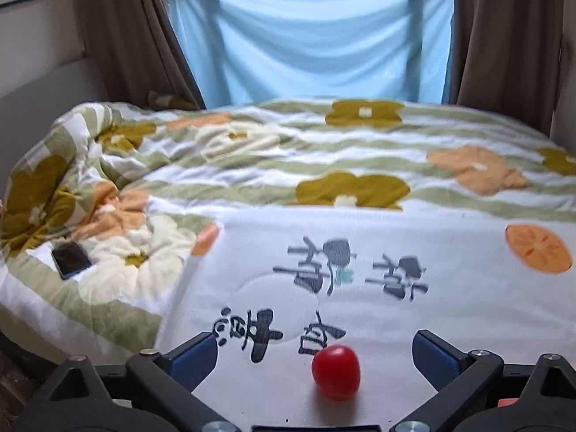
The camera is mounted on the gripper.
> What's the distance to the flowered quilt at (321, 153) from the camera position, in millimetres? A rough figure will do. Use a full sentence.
The distance between the lens and the flowered quilt is 881 millimeters.
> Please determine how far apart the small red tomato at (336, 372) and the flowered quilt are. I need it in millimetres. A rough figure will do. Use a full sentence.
The distance of the small red tomato from the flowered quilt is about 781 millimeters.
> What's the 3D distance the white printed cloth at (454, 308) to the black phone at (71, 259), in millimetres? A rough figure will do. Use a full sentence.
The Euclidean distance from the white printed cloth to the black phone measures 750 millimeters.
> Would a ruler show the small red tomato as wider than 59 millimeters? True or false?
false
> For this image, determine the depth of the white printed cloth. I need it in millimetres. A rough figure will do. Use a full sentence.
The estimated depth of the white printed cloth from the camera is 247 millimeters.
